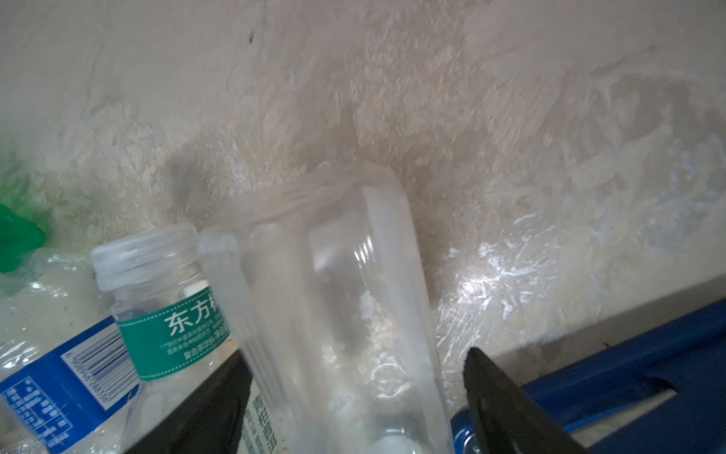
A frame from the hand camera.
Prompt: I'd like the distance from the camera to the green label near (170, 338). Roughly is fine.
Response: 11 centimeters

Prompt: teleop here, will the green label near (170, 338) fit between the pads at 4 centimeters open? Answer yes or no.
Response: yes

